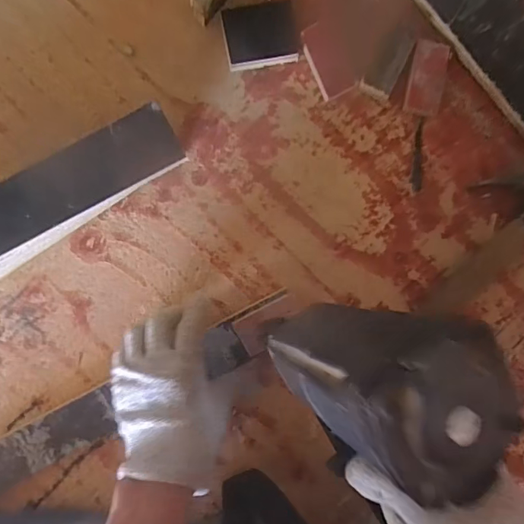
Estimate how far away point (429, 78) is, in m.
0.419
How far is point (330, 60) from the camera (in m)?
0.416
